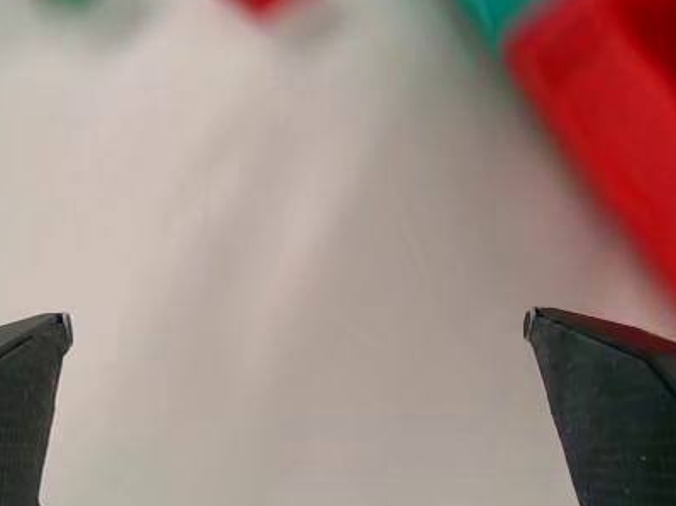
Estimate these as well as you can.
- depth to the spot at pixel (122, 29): 254 millimeters
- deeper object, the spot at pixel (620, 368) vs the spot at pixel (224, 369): the spot at pixel (224, 369)
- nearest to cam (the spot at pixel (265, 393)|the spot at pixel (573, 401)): the spot at pixel (573, 401)
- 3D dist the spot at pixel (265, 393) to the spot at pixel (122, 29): 158 millimeters
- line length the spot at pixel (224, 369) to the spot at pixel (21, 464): 108 millimeters
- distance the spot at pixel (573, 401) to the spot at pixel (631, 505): 17 millimeters
